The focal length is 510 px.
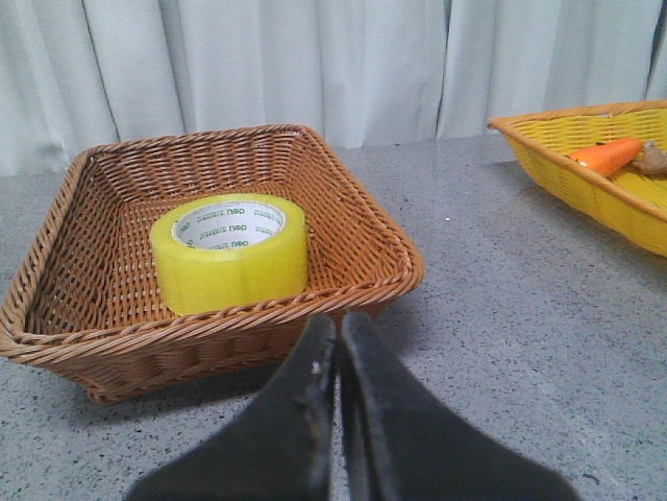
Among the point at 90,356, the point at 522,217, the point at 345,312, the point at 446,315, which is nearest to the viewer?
the point at 90,356

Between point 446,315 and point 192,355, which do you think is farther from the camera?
point 446,315

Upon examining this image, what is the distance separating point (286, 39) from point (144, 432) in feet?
1.606

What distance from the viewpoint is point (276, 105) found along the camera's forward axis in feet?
2.204

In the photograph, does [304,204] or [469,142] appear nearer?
[304,204]

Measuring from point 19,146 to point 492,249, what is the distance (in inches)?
22.12

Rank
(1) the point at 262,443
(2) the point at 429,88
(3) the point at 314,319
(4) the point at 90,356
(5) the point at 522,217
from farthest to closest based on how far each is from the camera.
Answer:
(2) the point at 429,88 → (5) the point at 522,217 → (4) the point at 90,356 → (3) the point at 314,319 → (1) the point at 262,443

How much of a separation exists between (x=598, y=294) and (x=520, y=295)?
0.059 metres

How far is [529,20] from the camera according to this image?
2.304 ft

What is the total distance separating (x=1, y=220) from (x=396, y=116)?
48.0cm

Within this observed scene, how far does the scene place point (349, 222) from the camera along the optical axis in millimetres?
410

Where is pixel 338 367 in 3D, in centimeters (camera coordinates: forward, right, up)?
(9.6, 0.1, -2.6)

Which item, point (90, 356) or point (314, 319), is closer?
point (314, 319)

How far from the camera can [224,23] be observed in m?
0.605

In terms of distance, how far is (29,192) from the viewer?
59.1 centimetres

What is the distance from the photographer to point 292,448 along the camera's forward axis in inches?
2.39

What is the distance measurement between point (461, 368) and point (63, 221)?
1.003 feet

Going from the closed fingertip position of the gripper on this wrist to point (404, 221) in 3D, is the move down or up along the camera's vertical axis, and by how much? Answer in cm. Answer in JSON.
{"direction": "up", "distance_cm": 4.1}

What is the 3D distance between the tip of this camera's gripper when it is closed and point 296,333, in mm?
194

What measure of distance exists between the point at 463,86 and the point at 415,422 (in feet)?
2.279

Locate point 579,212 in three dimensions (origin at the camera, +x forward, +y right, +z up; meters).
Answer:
(0.518, 0.246, 0.017)

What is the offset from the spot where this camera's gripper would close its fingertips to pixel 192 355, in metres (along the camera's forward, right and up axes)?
(0.178, -0.081, -0.039)

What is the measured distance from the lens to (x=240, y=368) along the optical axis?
1.068ft

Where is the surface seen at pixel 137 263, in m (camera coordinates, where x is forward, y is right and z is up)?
(0.426, -0.163, -0.028)

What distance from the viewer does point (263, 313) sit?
10.80 inches

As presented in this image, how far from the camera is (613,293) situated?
1.301ft

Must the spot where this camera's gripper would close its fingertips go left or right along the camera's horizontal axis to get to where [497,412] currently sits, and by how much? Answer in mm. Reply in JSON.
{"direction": "right", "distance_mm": 94}
